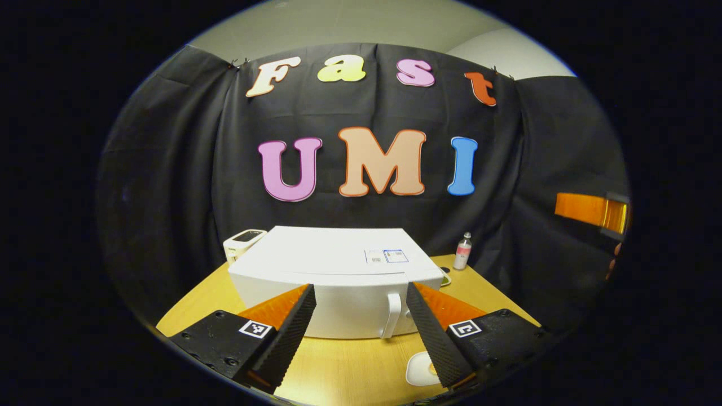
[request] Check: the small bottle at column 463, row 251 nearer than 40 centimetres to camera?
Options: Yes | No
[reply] No
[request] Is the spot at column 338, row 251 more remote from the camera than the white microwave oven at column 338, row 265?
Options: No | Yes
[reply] Yes
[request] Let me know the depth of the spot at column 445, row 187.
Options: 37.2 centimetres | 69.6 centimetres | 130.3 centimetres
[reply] 69.6 centimetres
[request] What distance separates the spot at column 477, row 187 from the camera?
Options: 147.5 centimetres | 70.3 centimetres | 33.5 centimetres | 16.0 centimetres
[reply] 70.3 centimetres
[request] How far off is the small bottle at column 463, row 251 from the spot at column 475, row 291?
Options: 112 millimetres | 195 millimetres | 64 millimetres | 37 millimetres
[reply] 195 millimetres
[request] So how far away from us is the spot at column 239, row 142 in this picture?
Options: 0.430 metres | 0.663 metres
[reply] 0.663 metres
